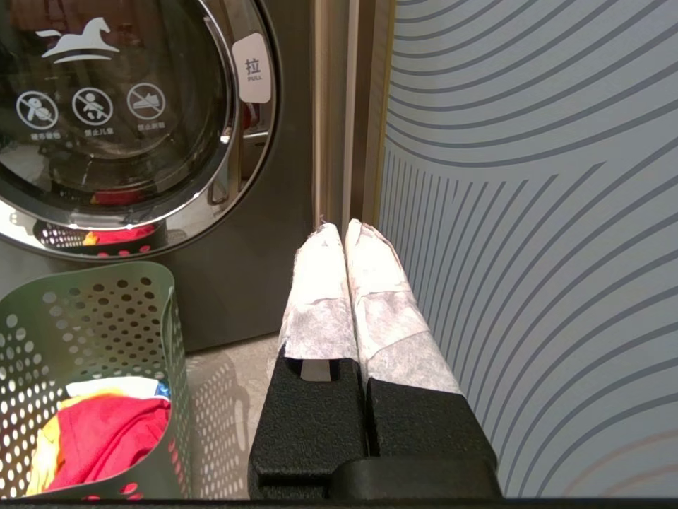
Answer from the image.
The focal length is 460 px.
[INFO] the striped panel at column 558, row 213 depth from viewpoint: 23 cm
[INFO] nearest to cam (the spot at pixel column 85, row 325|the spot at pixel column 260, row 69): the spot at pixel column 260, row 69
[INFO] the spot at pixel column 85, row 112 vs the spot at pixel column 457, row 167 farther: the spot at pixel column 85, row 112
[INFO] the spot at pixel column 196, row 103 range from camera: 67 cm
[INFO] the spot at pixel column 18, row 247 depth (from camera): 70 cm
